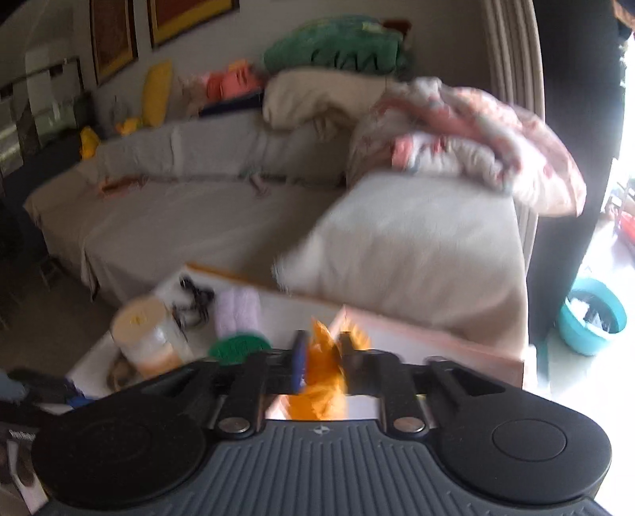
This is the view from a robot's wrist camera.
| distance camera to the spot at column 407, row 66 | 0.805 metres. |
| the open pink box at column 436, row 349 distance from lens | 0.265 metres. |
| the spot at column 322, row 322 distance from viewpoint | 0.381 metres. |
